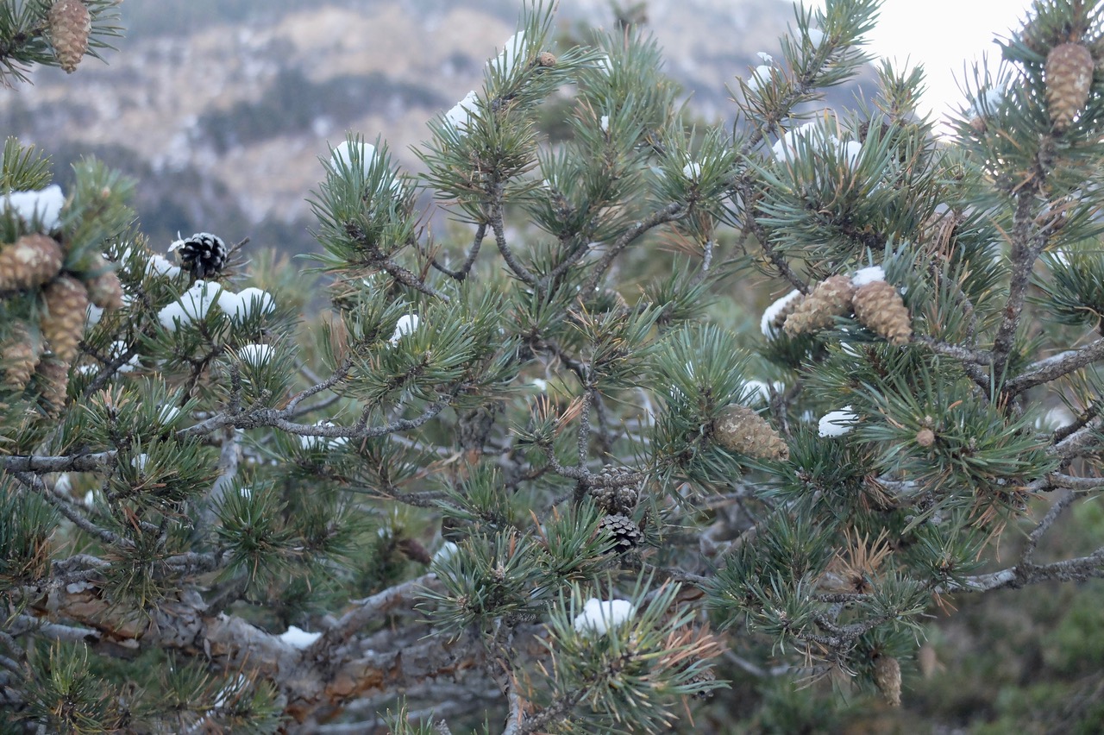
Which has the lower depth value, the brown pine cone @ (1068,83) or the spot at (370,240)?
Answer:
the brown pine cone @ (1068,83)
How far is the spot at (769,597) away from the brown pine cone @ (1068,83)? Answer in millimeters.
Answer:
424 millimeters
what depth is the cluster of pine cones @ (844,303) at
Answer in millimeters.
Answer:
593 millimeters
What distance is the spot at (769,597) from the camera at? Answer in millimeters.
Answer:
747 millimeters
Report the depth value at the spot at (53,281). Answer in millimeters.
Answer:
542 millimeters
Between the cluster of pine cones @ (844,303) and the spot at (53,281), how far is it? Answer in millimeters.
Answer:
480 millimeters
Quick one: depth of the spot at (155,456)? Answer in millimeters.
Answer:
724 millimeters
If you measured straight from the spot at (155,456) to the spot at (370,240) with a ruler, what would you get? Answer in millimeters.
Answer:
246 millimeters
